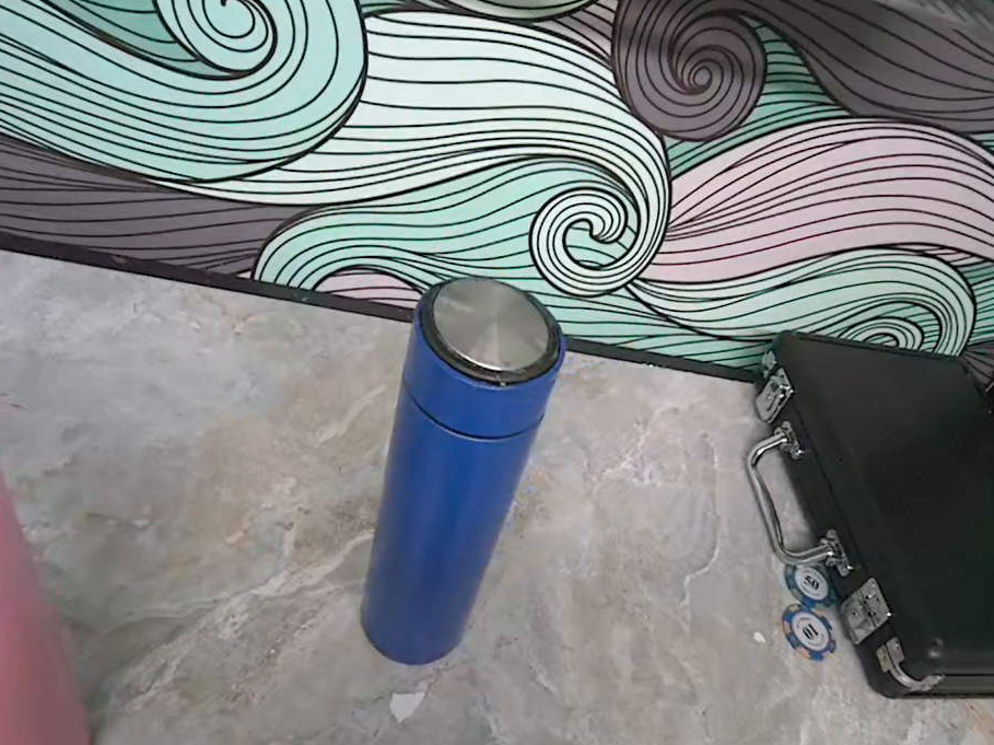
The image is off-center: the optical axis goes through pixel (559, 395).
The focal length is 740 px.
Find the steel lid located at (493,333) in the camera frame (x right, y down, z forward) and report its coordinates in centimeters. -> -2.3, -3.1, 29.9
